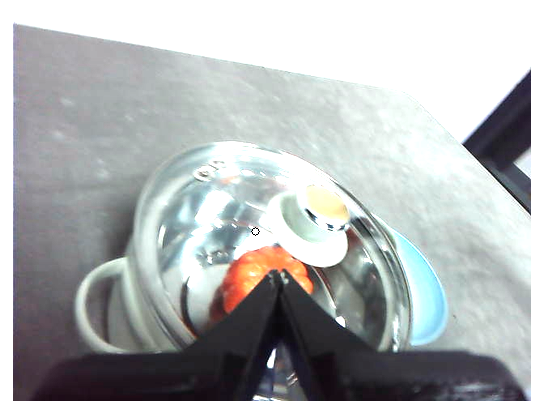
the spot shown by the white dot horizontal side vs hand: left
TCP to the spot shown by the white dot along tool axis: 237 millimeters
